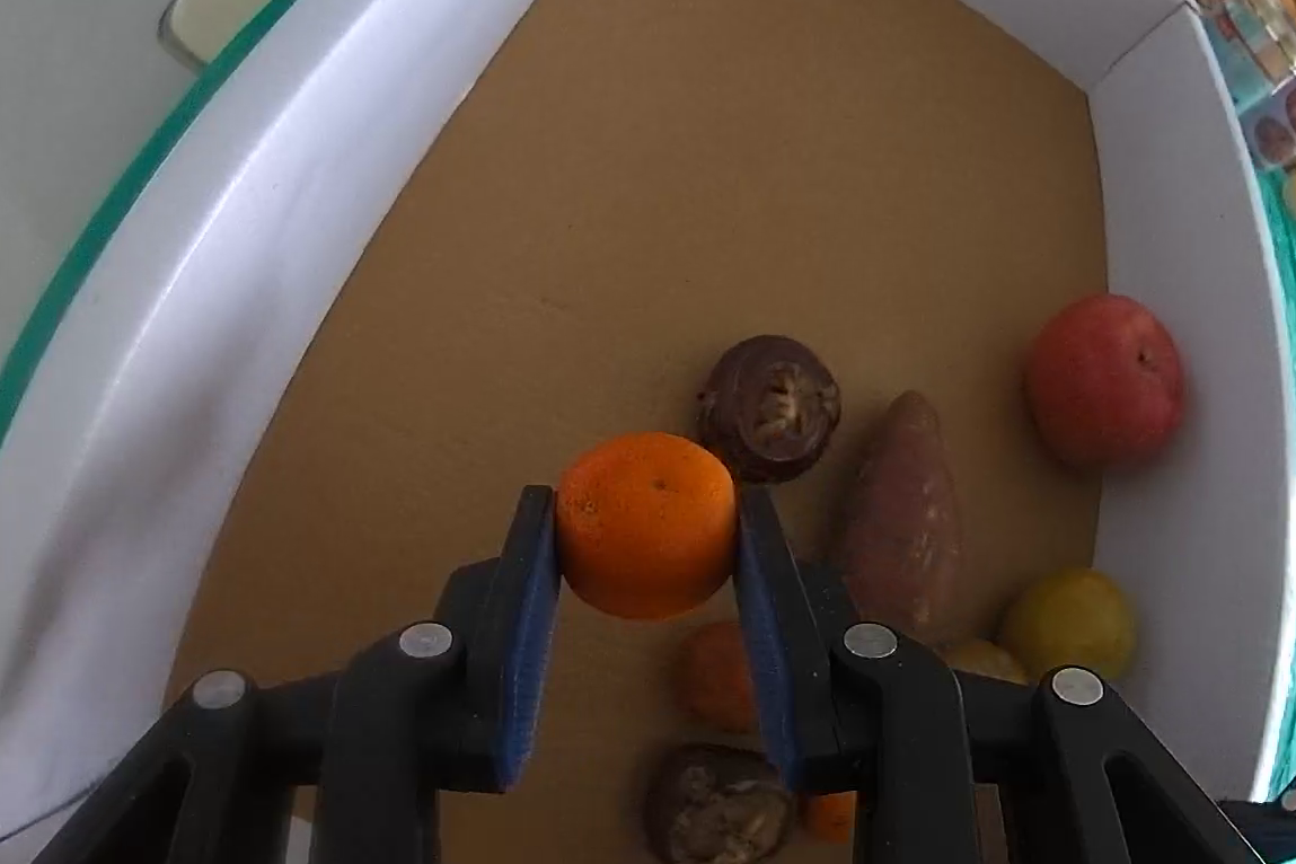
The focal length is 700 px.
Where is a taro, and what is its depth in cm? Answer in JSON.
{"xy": [767, 408], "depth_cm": 18.4}
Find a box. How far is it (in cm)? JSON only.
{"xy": [1205, 213], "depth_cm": 23.0}
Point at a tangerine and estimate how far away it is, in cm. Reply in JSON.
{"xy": [644, 527], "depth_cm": 10.4}
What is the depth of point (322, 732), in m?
0.064
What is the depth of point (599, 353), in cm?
20.3
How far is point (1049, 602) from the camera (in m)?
0.183
